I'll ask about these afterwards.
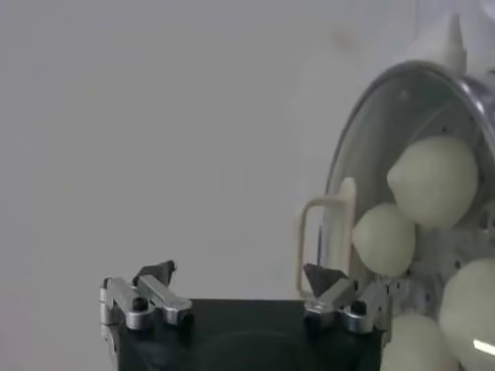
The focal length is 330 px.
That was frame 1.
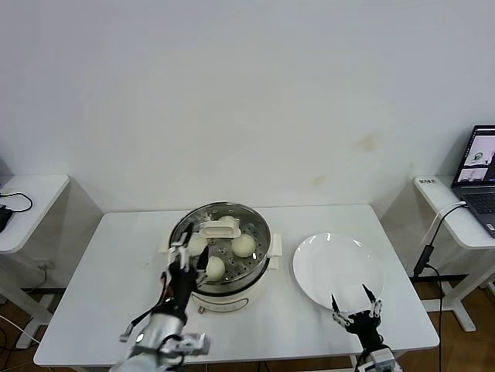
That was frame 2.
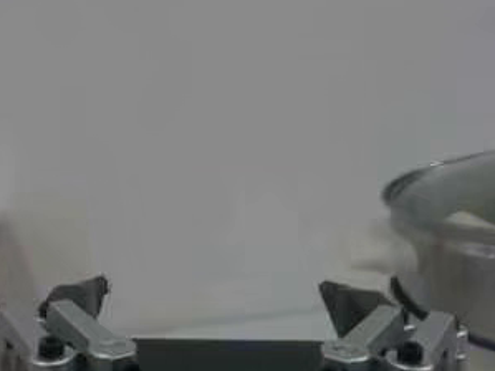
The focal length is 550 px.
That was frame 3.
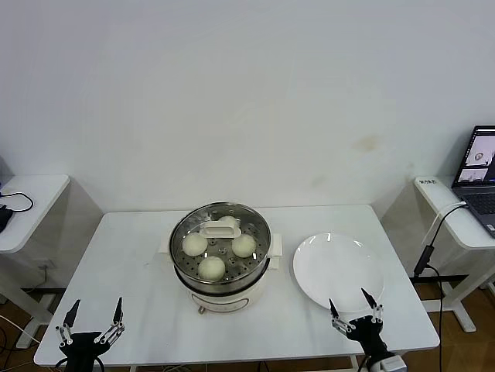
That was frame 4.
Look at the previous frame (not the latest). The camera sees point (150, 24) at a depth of 71 cm.
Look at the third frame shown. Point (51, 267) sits 77 cm from the camera.
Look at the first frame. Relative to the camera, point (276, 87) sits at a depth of 61 cm.
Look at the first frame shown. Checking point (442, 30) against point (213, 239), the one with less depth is point (442, 30).
